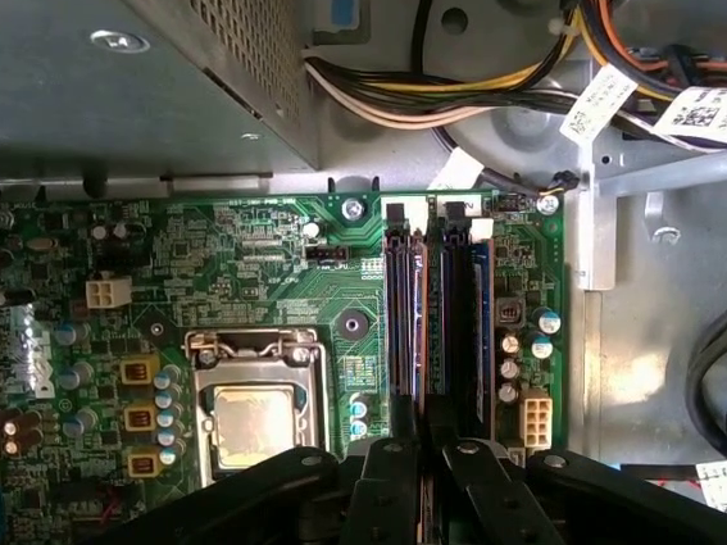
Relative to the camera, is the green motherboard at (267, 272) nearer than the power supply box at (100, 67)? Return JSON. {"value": false}
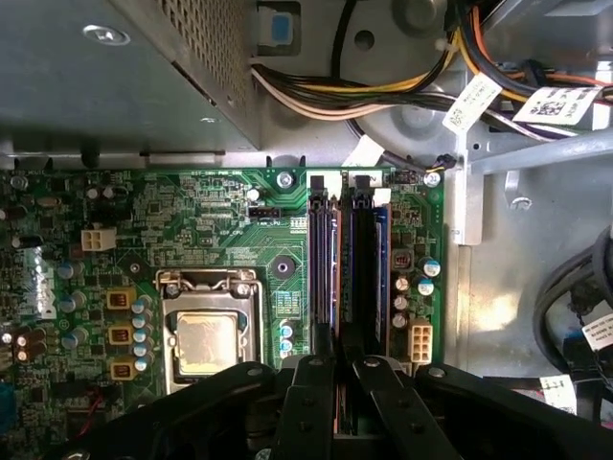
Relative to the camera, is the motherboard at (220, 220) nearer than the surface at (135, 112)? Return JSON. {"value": false}
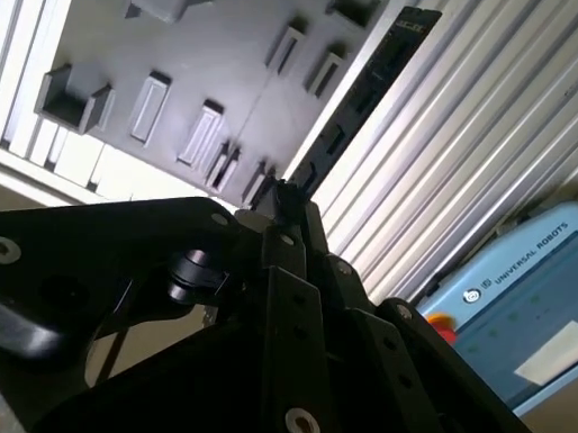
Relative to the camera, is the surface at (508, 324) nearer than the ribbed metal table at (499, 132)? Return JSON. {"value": false}
